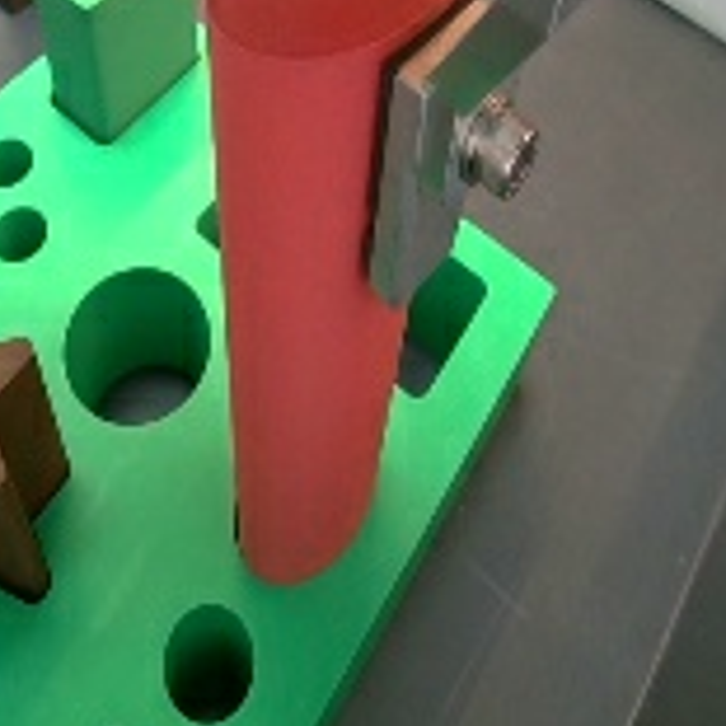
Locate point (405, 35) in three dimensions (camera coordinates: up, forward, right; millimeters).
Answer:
(41, 122, 7)

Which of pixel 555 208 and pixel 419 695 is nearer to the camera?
pixel 419 695

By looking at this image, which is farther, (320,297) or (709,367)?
(709,367)

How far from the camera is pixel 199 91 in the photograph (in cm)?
31.6

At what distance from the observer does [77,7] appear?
259 millimetres

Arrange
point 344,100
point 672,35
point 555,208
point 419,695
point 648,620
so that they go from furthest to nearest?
1. point 672,35
2. point 555,208
3. point 648,620
4. point 419,695
5. point 344,100

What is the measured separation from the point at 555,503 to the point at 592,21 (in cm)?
25.4

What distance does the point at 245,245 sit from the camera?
14.6 cm

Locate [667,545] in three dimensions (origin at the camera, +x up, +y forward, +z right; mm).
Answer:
(-54, 308, 120)

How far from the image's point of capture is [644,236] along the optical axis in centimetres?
38.1

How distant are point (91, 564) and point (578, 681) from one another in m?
0.176

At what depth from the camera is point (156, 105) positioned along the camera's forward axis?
1.015ft

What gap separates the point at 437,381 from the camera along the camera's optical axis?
26.7 cm

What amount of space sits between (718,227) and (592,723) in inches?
8.38

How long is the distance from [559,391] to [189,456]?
0.171 metres

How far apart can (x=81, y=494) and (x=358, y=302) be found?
0.411ft

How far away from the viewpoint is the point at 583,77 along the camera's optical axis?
43.0 centimetres

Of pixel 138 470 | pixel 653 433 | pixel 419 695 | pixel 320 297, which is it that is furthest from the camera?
pixel 653 433

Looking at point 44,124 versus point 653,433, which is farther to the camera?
point 653,433

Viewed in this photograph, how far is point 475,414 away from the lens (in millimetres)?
263

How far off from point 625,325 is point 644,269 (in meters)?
0.031

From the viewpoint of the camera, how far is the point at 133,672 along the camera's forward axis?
0.687 feet

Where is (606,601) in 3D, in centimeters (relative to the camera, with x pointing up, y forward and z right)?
(-6.8, 29.4, 9.2)
